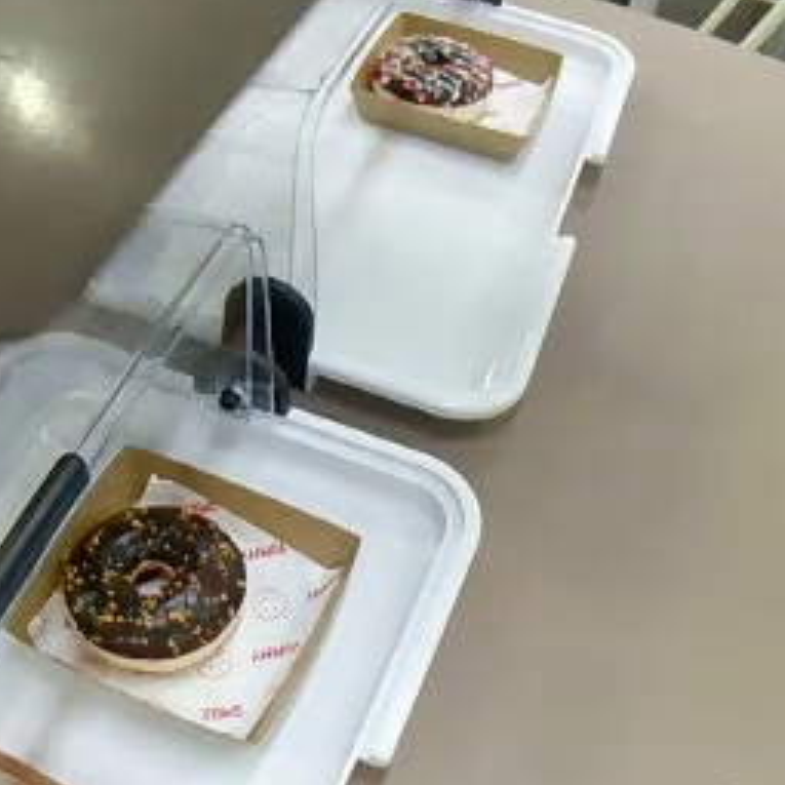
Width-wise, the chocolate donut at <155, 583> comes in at 9.3cm.
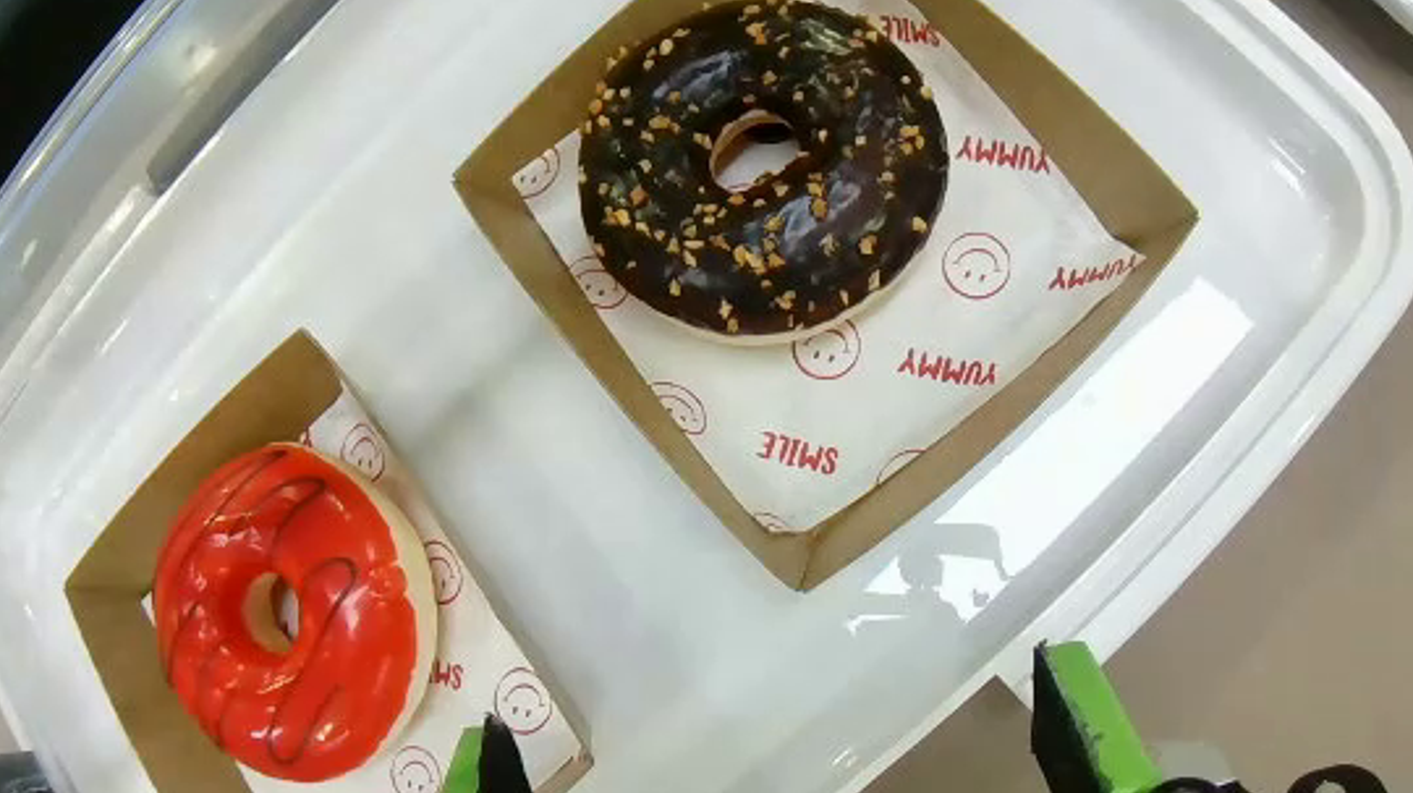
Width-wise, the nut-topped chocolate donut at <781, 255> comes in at 9.1cm.
